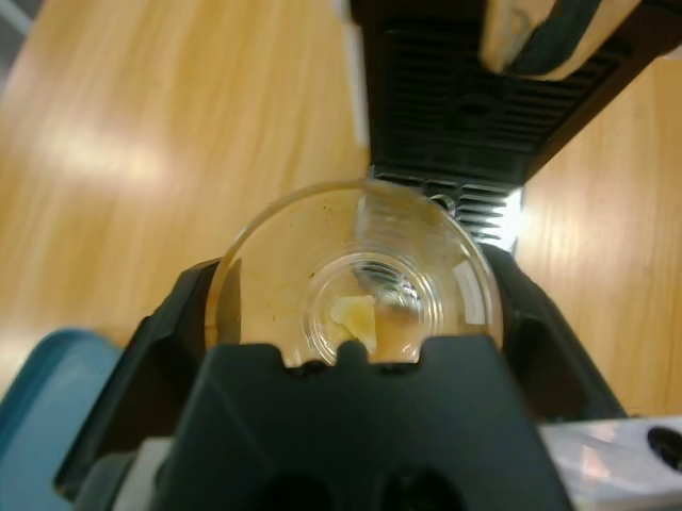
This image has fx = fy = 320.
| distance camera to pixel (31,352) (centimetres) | 20 |
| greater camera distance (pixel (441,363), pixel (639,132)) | pixel (639,132) |
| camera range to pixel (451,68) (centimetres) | 10 |
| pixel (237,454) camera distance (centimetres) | 4 |
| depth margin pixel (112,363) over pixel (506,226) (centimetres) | 3 |
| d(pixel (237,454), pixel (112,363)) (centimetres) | 21 |
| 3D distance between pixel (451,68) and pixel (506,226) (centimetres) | 9 |
